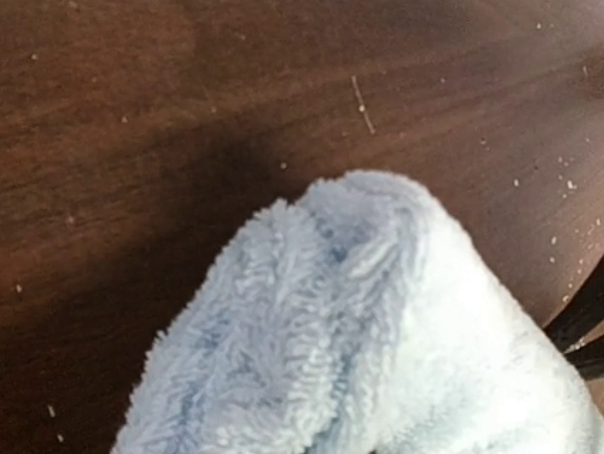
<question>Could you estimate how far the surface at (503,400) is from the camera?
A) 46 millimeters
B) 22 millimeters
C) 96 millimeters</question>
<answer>C</answer>
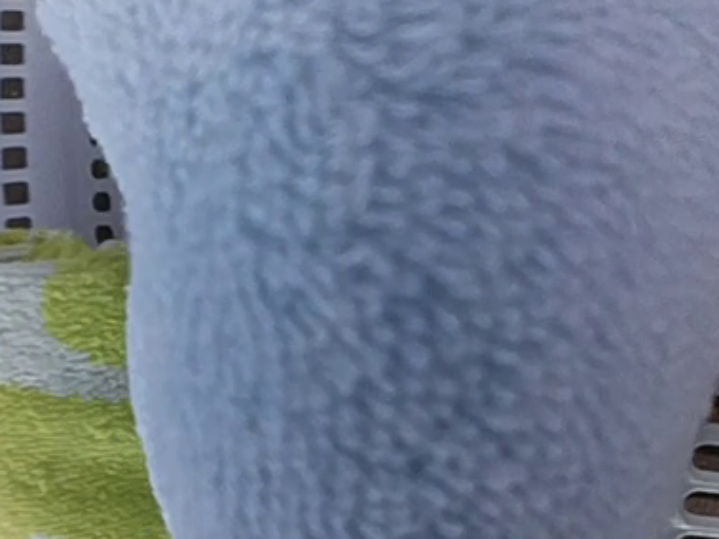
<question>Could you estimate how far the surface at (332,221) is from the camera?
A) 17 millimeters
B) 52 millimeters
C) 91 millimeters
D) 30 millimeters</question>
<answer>B</answer>
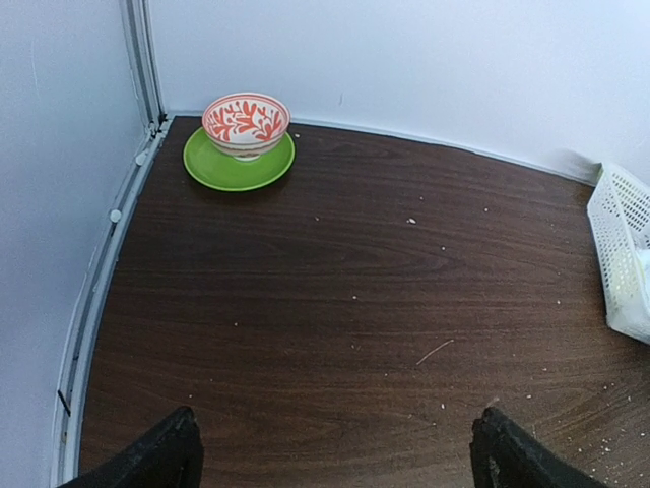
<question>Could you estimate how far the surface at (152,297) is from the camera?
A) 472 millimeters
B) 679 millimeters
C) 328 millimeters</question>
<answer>C</answer>
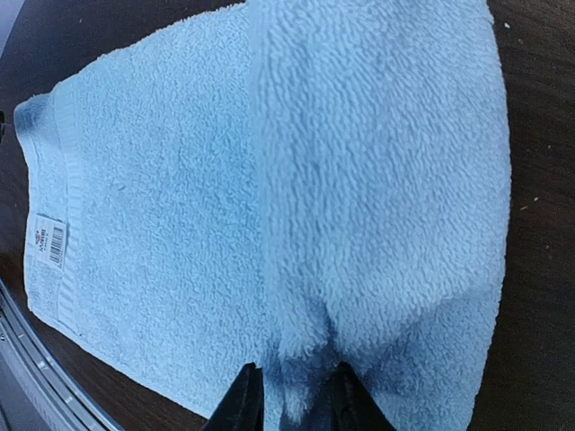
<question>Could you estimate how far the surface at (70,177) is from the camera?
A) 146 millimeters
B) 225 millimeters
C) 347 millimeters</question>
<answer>A</answer>
